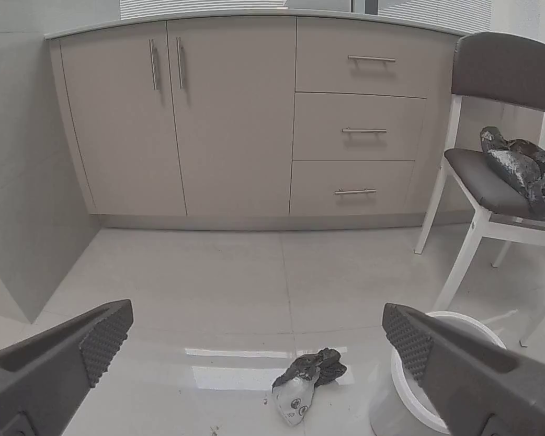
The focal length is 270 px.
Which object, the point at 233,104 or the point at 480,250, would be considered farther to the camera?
the point at 480,250

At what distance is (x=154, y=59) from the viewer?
0.654 metres

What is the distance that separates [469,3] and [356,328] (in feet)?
5.411

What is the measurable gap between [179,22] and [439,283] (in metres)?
1.177

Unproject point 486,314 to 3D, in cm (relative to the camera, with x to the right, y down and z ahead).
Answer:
(68.9, 33.5, 73.7)

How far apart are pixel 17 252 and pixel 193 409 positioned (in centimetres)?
62.7

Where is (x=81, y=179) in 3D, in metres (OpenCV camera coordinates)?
(-0.710, -0.126, 0.856)

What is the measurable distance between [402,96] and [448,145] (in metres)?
0.212

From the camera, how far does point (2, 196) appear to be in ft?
1.671

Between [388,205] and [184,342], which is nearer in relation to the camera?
[184,342]

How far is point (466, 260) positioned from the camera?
1.821 feet

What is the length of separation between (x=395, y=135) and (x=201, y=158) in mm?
655

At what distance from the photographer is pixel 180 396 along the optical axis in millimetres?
562

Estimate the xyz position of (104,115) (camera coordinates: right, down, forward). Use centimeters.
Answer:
(-54.5, -32.0, 73.4)

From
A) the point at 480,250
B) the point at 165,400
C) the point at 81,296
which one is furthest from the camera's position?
the point at 480,250

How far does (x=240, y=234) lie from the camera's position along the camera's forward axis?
3.538 feet

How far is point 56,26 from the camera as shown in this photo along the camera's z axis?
579 millimetres

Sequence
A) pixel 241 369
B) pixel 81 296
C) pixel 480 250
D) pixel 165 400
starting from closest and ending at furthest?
pixel 165 400 < pixel 241 369 < pixel 81 296 < pixel 480 250

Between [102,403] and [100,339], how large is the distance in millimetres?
686

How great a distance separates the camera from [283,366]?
2.124ft

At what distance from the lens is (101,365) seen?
72mm

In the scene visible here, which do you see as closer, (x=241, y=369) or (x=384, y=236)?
(x=241, y=369)

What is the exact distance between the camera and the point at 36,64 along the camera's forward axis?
542 millimetres
